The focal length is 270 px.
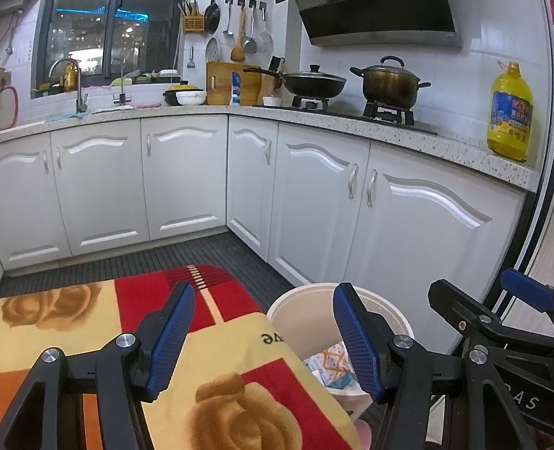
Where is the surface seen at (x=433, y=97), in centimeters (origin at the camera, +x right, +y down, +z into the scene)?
(69.3, -55.5, 96.6)

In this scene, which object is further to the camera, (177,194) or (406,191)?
(177,194)

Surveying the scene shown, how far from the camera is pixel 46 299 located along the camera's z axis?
30.1 centimetres

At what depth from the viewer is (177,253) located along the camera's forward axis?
1.39 metres

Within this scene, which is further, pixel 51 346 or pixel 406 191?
pixel 406 191

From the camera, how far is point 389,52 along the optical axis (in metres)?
1.07

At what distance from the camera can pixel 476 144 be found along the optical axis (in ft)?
2.79

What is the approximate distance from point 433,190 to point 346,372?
455 millimetres

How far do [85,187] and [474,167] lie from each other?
4.750ft

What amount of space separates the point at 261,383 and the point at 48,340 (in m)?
0.28

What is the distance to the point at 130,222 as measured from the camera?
126.7cm

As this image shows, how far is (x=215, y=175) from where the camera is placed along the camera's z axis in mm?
1448

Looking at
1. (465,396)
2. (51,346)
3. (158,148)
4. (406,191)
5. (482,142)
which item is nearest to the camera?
(465,396)

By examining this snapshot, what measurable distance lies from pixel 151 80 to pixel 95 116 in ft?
2.45

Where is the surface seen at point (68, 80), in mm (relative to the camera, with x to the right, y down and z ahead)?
(-1271, -897, 1138)

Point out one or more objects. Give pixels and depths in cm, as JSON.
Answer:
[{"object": "bin", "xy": [294, 318], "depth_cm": 52.0}]

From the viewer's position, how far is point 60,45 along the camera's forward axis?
107.3cm

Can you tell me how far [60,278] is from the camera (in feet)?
3.38
